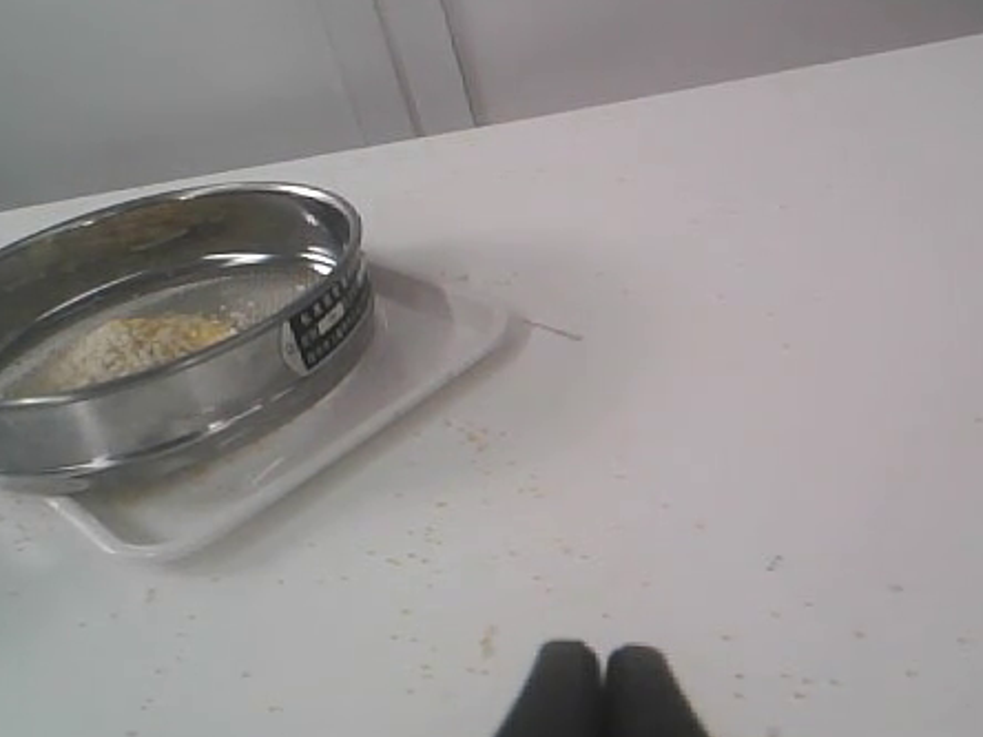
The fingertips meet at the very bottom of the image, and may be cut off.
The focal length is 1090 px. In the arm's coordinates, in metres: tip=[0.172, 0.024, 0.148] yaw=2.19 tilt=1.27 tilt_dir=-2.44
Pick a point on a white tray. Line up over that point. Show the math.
White tray: pixel (432, 337)
Going straight down, the gripper lands: below the image
Error right in the image: about -0.115 m
Error up in the image: about 0.349 m
Image right, in the arm's axes = (cos(yaw), sin(yaw)) = (cos(2.19), sin(2.19)) = (-0.580, 0.814)
Image up, in the arm's axes = (-sin(yaw), cos(yaw)) = (-0.814, -0.580)
Move = error right * image right + error up * image up = -0.115 * (-0.580, 0.814) + 0.349 * (-0.814, -0.580) = (-0.217, -0.296) m
New position = tip + move = (0.172, 0.024) + (-0.217, -0.296) = (-0.045, -0.272) m
Length of the move = sqrt((-0.217)^2 + (-0.296)^2) = 0.367 m
Lined up already (within 0.02 m)? 0.367 >= 0.02, so no
